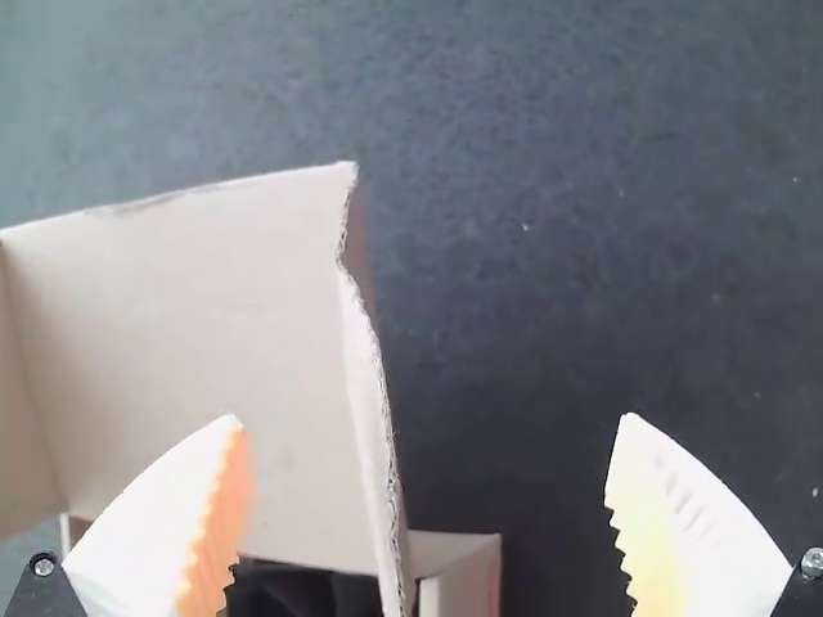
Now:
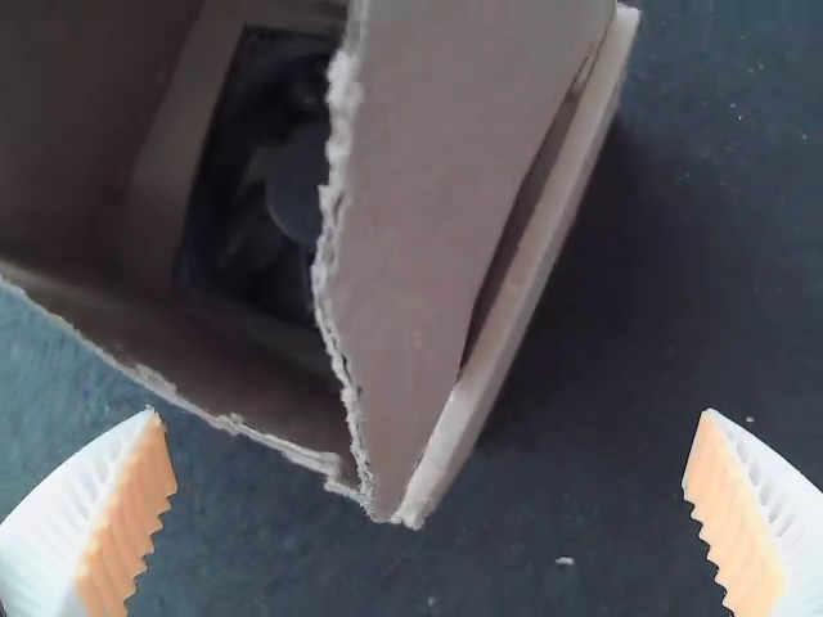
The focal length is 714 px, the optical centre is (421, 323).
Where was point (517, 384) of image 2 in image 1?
out of view
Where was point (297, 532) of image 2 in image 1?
out of view
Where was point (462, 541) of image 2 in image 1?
out of view
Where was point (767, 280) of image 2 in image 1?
out of view
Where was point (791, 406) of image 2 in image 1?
out of view
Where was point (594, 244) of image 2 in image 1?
out of view
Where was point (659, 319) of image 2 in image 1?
out of view
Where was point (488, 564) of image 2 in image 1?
out of view
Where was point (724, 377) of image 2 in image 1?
out of view
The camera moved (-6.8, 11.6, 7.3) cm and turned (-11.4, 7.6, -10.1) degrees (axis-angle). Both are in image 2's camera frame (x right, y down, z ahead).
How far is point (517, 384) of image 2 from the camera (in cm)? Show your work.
Same point in image 1: out of view, so can't triangulate
Depth ≈ 23.5 cm
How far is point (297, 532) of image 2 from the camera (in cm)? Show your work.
Same point in image 1: out of view, so can't triangulate
Depth ≈ 25.0 cm
